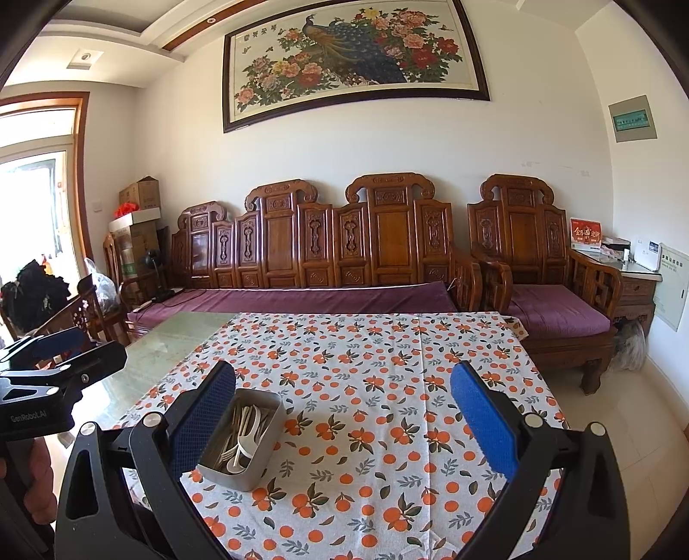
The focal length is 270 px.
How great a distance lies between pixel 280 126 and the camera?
1.482 m

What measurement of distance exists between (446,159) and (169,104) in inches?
92.46

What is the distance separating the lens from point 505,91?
107.1cm

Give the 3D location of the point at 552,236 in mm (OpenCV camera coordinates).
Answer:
(1279, -331, 1223)

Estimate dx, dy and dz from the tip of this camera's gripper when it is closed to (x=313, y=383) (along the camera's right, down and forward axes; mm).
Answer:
(-70, 180, 463)

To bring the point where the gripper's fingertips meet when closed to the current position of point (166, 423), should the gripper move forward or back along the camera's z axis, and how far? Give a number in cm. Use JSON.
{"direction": "back", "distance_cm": 6.4}

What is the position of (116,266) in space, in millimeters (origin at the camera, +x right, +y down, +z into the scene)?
(-1750, -185, 1489)

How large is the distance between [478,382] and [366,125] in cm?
165.6

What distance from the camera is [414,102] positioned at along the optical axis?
1261mm

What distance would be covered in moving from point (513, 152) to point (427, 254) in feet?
2.892

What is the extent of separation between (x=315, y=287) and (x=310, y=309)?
326 millimetres

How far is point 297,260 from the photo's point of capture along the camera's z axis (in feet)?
5.350

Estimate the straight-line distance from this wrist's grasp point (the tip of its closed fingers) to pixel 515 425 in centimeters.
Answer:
8.5

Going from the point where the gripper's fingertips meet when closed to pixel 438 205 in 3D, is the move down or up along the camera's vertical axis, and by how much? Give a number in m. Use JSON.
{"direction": "up", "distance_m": 0.523}

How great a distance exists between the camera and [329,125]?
1.422 m

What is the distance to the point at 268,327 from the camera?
888 mm

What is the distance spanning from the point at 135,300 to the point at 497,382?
2149 millimetres

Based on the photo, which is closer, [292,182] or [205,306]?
[205,306]

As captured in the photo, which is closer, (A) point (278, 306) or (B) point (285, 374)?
(B) point (285, 374)

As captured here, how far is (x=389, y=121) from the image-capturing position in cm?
134.0

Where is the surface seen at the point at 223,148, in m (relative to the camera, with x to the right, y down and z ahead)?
(-0.880, -1.045, 1.609)

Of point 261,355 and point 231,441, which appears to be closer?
point 231,441

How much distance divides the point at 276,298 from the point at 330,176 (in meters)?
0.810

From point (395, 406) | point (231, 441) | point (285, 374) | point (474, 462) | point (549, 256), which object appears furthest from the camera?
point (549, 256)

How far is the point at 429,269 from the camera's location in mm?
1451

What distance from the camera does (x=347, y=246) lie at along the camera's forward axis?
1.550 m

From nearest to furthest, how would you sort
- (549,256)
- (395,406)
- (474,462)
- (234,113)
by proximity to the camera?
(474,462), (395,406), (549,256), (234,113)
